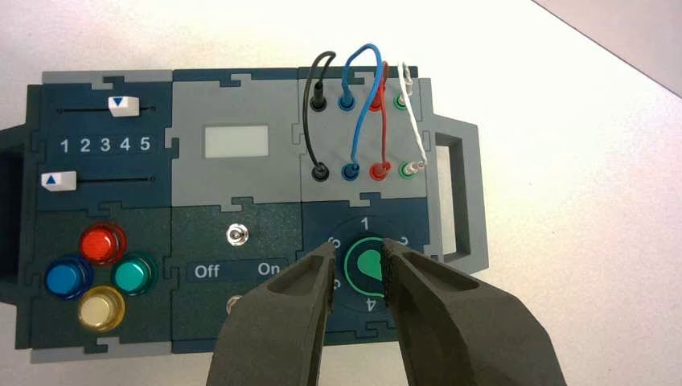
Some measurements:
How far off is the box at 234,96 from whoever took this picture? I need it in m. That's 0.27 m.
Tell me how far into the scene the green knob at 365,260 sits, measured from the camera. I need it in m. About 0.24 m.
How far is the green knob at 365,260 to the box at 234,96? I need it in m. The distance is about 0.16 m.
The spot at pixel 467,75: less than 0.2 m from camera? no
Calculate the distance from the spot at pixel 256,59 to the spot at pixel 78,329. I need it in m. It's about 0.29 m.
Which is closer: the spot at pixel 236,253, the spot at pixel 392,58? The spot at pixel 236,253 sits closer.
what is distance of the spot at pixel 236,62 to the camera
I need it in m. The spot at pixel 236,62 sits about 0.36 m away.
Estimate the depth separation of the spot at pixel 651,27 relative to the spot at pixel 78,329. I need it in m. Depth difference is 0.14 m.
